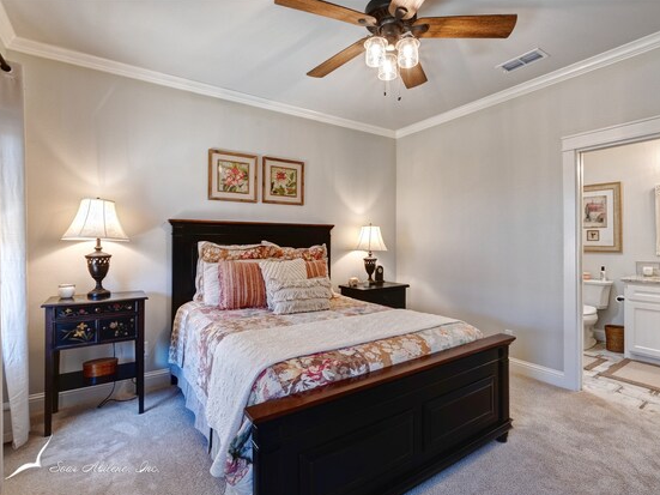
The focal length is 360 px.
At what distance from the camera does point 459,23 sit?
73.3 inches

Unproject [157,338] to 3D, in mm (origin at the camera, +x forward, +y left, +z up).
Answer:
(3222, 1524, -809)

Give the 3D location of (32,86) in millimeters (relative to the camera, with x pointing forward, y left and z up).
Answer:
(2803, 2244, 1215)

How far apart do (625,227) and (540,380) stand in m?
2.47

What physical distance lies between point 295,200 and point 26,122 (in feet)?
7.47

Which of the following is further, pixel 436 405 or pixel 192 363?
pixel 192 363

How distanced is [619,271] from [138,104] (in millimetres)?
5584

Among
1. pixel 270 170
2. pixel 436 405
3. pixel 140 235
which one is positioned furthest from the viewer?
pixel 270 170

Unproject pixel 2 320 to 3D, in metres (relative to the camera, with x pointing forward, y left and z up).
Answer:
(2.29, 2.02, -0.45)

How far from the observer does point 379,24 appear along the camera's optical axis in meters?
1.97

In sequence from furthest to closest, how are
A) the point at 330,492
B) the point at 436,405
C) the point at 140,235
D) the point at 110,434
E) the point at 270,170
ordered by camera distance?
the point at 270,170
the point at 140,235
the point at 110,434
the point at 436,405
the point at 330,492

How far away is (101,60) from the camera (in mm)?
2973

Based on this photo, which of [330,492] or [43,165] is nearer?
[330,492]

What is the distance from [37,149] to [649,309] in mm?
5780

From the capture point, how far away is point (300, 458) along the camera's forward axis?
1.47 m

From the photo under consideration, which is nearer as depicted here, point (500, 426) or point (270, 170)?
point (500, 426)

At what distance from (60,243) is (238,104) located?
199 cm

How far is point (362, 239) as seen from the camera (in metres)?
4.19

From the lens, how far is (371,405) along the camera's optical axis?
1.66 metres

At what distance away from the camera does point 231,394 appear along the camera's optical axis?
1640 mm

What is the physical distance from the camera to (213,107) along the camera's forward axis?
11.5 feet

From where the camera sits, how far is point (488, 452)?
2.13 meters

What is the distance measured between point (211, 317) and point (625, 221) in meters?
4.85
